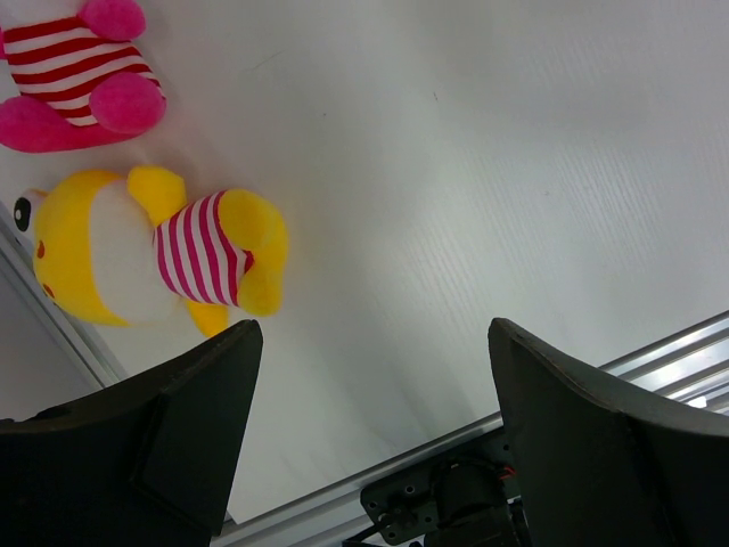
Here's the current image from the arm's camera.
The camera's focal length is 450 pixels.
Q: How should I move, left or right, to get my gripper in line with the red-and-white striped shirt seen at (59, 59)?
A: Left
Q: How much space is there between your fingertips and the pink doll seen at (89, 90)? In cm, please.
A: 26.7 cm
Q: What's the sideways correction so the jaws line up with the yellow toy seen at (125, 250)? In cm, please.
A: 16.7 cm to the left
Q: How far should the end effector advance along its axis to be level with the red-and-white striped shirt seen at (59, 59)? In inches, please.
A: 7.6 in
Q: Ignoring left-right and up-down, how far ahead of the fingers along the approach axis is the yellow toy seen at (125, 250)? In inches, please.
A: 4.8 in
